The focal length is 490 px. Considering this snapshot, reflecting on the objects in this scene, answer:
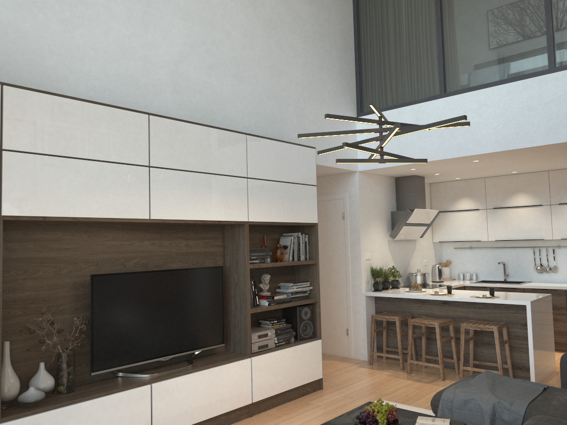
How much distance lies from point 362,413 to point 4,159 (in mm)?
2690

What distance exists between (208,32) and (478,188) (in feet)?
15.6

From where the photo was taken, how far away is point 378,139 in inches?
124

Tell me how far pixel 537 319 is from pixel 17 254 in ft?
15.8

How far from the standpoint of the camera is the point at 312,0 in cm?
583

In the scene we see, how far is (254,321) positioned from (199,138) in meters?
1.89

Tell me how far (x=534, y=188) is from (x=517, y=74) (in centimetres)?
232

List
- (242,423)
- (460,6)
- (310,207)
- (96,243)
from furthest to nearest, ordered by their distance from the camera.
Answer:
1. (460,6)
2. (310,207)
3. (242,423)
4. (96,243)

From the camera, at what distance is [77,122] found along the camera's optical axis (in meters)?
3.24

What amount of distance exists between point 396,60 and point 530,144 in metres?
1.96

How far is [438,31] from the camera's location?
5676mm

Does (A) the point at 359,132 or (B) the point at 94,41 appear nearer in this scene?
(A) the point at 359,132

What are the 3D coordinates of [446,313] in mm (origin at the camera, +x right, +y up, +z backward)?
(1894, -1178, -5722)

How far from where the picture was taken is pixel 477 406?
3.27 meters

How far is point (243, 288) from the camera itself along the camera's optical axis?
4.34 m

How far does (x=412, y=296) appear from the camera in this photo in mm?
5768

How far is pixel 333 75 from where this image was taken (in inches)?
239

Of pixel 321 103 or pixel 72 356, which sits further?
pixel 321 103

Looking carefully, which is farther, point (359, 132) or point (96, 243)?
point (96, 243)

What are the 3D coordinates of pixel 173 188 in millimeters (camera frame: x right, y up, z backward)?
(-847, 185, -3766)

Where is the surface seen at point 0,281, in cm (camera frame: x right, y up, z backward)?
(-164, -40, -285)

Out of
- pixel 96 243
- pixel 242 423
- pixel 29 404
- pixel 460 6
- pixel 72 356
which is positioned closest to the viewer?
pixel 29 404

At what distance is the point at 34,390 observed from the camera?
9.93ft
